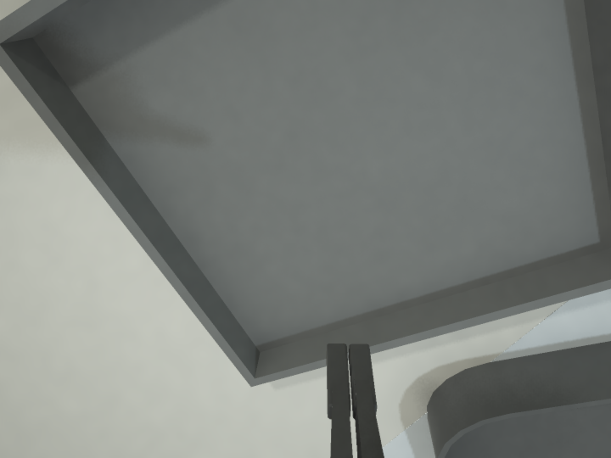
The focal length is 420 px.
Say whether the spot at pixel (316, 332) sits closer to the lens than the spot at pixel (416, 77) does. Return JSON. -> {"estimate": false}
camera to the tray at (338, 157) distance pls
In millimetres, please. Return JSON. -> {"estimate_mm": 239}
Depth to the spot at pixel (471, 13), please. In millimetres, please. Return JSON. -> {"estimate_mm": 198}
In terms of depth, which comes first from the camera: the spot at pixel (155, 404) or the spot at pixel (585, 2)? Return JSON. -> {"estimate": "spot at pixel (585, 2)"}
